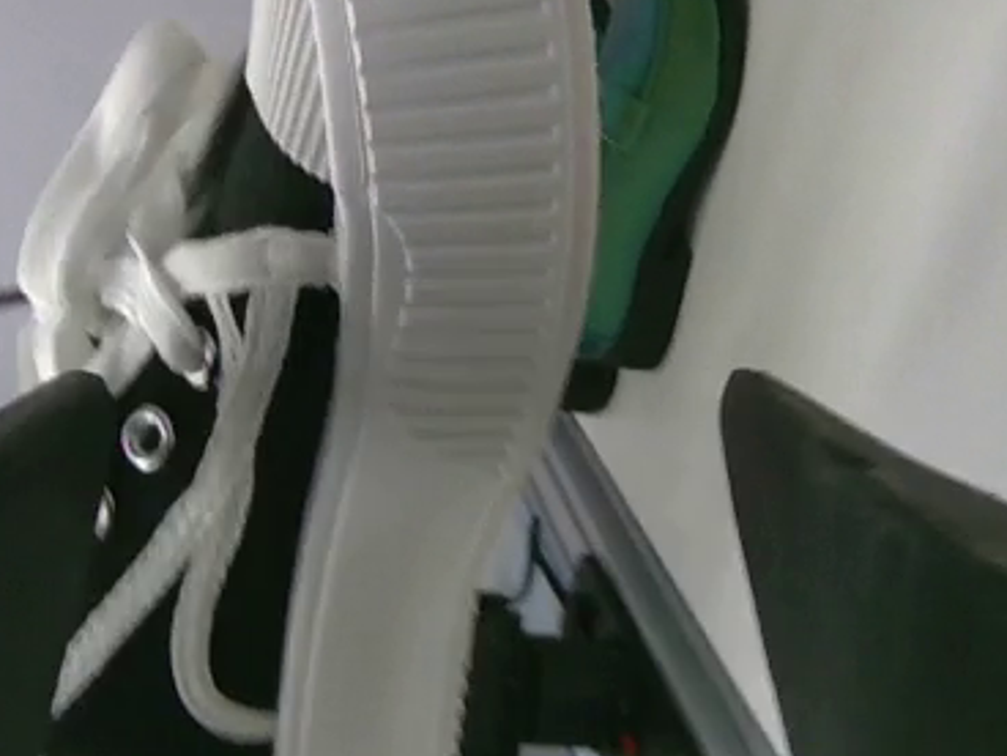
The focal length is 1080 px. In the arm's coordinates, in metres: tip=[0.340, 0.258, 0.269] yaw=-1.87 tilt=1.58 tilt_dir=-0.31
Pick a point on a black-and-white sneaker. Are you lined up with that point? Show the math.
Black-and-white sneaker: at (244, 291)
Where the gripper would land if lowered vertically: (416, 392)
Error right in the picture ≈ -0.008 m
Error up in the picture ≈ 0.019 m
Picture right, in the arm's axes = (cos(yaw), sin(yaw)) = (cos(-1.87), sin(-1.87)) = (-0.295, -0.956)
Picture up, in the arm's axes = (-sin(yaw), cos(yaw)) = (0.956, -0.295)
Move = error right × picture right + error up × picture up = -0.008 × (-0.295, -0.956) + 0.019 × (0.956, -0.295) = (0.021, 0.002) m
Target = tip + move = (0.340, 0.258) + (0.021, 0.002) = (0.361, 0.260) m
Length of the move = √(0.021² + 0.002²) = 0.021 m
Lined up (within 0.02 m)? 0.021 ≥ 0.02, so no
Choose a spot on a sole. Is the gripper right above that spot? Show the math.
Sole: at (439, 39)
Where the gripper would land if lowered vertically: (416, 392)
Error right in the picture ≈ 0.042 m
Error up in the picture ≈ 0.023 m
Picture right, in the arm's axes = (cos(yaw), sin(yaw)) = (cos(-1.87), sin(-1.87)) = (-0.295, -0.956)
Picture up, in the arm's axes = (-sin(yaw), cos(yaw)) = (0.956, -0.295)
Move = error right × picture right + error up × picture up = 0.042 × (-0.295, -0.956) + 0.023 × (0.956, -0.295) = (0.010, -0.047) m
Target = tip + move = (0.340, 0.258) + (0.010, -0.047) = (0.350, 0.211) m
Length of the move = √(0.010² + (-0.047)²) = 0.048 m
Lined up (within 0.02 m)? 0.048 ≥ 0.02, so no
